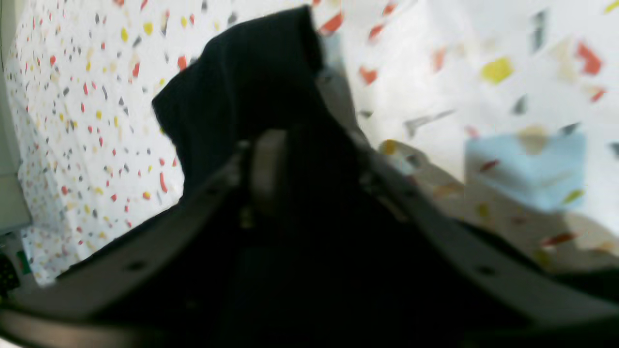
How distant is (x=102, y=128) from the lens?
294 millimetres

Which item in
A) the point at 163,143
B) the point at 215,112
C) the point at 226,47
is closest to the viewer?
the point at 226,47

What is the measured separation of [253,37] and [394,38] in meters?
0.074

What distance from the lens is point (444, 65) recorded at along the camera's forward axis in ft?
0.419

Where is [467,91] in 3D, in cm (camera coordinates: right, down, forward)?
(7.5, -3.9, 12.5)

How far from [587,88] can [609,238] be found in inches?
2.54

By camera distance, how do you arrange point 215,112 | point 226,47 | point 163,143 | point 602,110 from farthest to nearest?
point 163,143, point 215,112, point 226,47, point 602,110

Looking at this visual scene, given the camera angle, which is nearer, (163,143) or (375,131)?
(375,131)

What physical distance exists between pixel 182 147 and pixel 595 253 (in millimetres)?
242

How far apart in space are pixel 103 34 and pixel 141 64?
6.8cm

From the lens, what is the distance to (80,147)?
0.327m

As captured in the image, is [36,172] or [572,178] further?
[36,172]

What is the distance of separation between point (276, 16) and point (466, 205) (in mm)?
141

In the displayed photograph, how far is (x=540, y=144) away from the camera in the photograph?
0.382ft

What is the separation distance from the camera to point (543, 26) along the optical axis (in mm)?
108

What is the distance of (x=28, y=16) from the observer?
0.338 metres

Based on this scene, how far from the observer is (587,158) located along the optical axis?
0.110 metres

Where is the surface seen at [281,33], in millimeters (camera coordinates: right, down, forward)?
(-15, -73, 137)

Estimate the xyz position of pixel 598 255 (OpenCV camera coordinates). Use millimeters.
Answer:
(127, 36, 114)

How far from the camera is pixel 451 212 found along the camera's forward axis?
13.9cm

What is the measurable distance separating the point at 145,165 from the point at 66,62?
17.6cm

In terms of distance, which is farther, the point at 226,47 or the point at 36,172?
the point at 36,172

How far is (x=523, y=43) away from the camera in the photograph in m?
0.112
